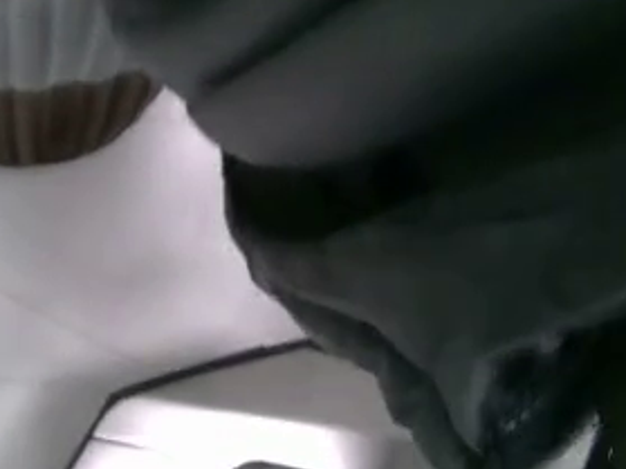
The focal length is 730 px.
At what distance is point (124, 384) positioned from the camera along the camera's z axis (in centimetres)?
70.1

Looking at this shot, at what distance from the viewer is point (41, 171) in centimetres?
74.4

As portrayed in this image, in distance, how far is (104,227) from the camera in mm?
745

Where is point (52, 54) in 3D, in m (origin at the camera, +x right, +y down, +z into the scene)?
(-0.210, -0.145, 0.554)

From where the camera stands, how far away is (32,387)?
0.674 metres

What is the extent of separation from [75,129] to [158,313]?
20.5 centimetres

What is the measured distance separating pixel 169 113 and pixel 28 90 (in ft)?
0.771

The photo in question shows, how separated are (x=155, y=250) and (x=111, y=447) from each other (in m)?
0.334

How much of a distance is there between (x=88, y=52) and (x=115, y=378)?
321 mm

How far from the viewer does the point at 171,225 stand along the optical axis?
767 millimetres

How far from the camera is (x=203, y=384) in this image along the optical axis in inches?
18.84

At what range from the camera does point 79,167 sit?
75.9 cm

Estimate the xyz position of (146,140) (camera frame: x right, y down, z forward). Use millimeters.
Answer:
(-187, -105, 792)

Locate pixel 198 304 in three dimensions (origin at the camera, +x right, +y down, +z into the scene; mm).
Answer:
(-120, 73, 748)

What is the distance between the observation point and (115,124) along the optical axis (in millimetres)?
725

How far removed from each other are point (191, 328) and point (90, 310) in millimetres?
105

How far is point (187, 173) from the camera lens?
793 millimetres
